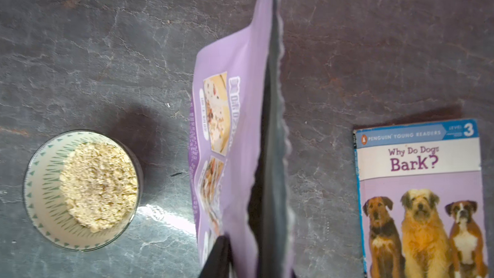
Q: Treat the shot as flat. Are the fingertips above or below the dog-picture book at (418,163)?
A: below
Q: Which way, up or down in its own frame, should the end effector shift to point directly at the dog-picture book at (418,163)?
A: down
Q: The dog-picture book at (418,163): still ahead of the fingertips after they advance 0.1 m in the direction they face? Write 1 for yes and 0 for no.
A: 1
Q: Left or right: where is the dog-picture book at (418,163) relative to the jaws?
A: right
